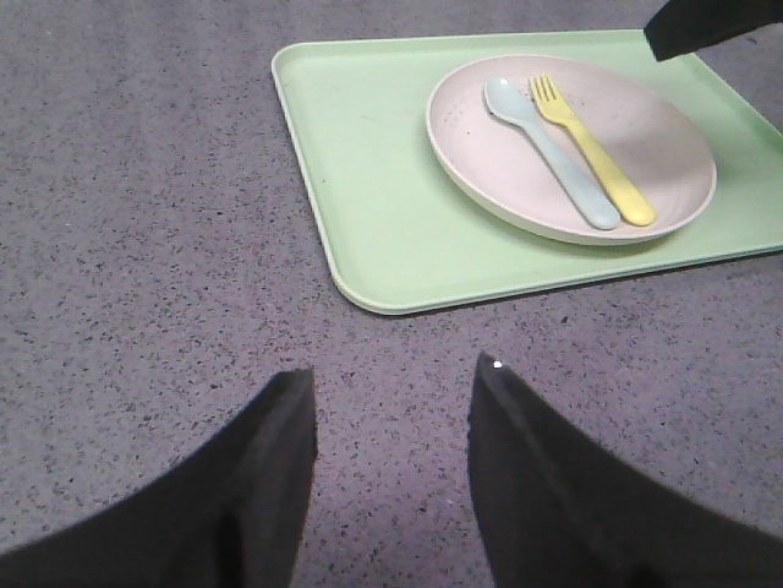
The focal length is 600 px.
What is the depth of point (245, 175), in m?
0.390
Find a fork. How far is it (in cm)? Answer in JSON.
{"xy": [627, 196], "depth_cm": 39.9}
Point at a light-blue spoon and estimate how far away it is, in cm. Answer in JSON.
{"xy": [507, 103], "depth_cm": 45.4}
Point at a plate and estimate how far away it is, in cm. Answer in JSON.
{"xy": [658, 147], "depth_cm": 44.3}
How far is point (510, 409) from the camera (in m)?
0.097
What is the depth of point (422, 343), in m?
0.321
